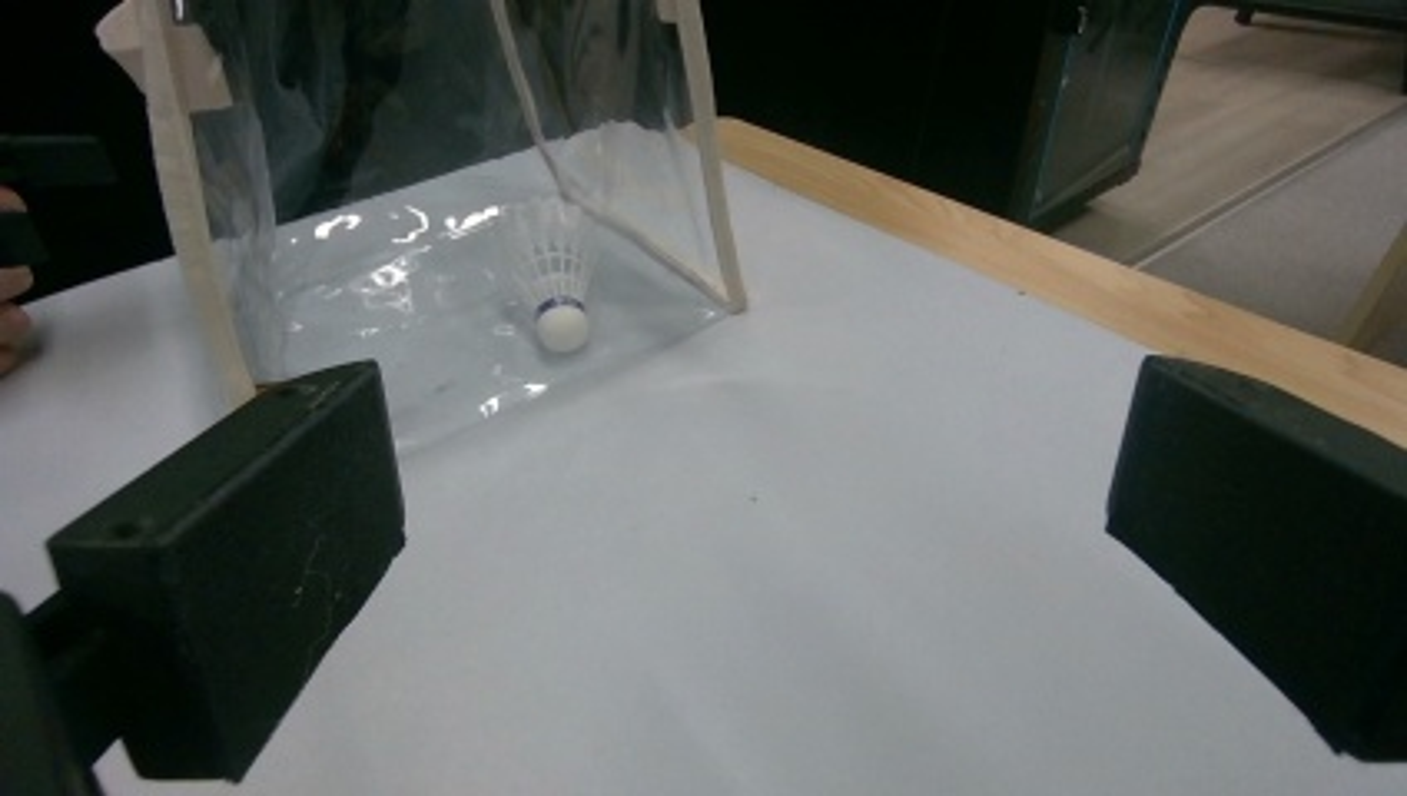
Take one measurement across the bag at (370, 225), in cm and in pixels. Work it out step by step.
Actual size ≈ 23.1 cm
Edge pixels: (170, 225), (728, 225)
Size in the image = 728 - 170 = 558 px
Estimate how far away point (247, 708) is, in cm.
6.2
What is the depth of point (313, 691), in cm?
24.0
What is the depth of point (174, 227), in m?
0.243
